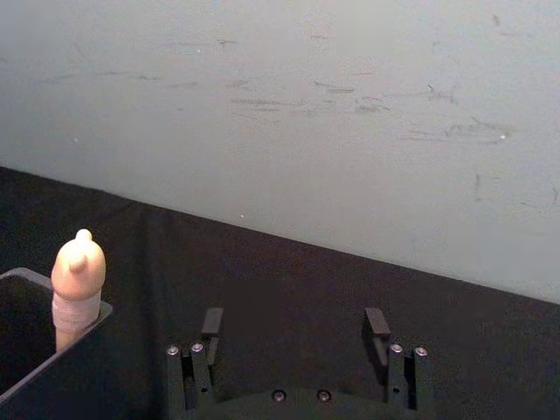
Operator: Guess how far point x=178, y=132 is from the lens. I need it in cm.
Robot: about 44 centimetres
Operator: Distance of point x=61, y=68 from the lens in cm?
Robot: about 47 centimetres
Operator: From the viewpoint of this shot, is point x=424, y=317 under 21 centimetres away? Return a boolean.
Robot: false
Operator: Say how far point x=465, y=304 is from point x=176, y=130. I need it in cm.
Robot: about 38 centimetres
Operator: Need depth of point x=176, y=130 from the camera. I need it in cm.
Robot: about 44 centimetres
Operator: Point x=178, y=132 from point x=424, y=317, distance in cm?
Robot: about 35 centimetres
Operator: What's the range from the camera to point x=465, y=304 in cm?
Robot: about 32 centimetres
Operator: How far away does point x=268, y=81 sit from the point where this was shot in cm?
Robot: about 36 centimetres
